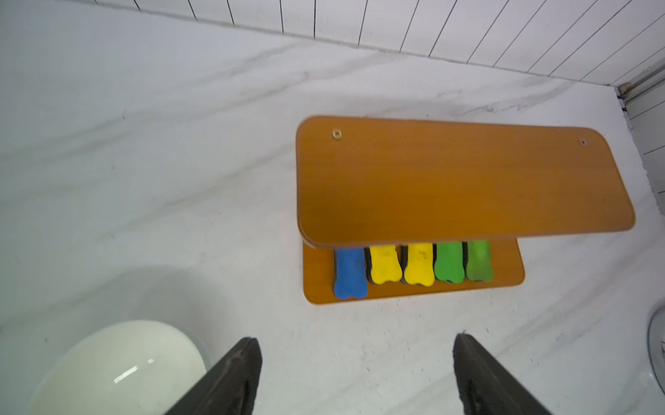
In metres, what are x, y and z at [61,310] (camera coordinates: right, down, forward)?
(-0.266, 0.095, 0.261)

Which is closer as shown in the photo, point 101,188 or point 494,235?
point 494,235

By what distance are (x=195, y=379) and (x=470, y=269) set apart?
1.014ft

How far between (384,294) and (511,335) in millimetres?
175

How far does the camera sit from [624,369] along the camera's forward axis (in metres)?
0.299

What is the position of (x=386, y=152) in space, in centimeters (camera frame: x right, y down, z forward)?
(4.2, -3.9, 18.4)

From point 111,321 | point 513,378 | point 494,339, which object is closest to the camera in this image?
point 513,378

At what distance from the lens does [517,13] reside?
14.62 inches

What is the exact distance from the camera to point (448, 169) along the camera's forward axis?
186mm

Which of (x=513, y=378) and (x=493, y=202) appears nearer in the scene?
(x=513, y=378)

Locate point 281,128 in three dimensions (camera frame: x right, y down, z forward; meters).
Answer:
(-0.069, -0.102, 0.344)

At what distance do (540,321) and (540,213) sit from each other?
0.698 feet

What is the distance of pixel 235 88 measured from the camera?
35.5 cm

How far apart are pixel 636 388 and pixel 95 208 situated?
703 millimetres

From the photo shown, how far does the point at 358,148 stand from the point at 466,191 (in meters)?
0.088

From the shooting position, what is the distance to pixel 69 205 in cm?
28.9

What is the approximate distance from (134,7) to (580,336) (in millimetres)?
752

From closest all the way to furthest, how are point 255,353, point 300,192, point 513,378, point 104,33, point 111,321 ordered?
point 513,378 < point 255,353 < point 300,192 < point 111,321 < point 104,33

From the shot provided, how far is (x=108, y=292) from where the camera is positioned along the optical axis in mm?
269

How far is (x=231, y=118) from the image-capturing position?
34.1cm

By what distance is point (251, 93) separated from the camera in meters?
0.356

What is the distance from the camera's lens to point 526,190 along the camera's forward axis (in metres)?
0.189

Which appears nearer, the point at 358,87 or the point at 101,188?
the point at 101,188
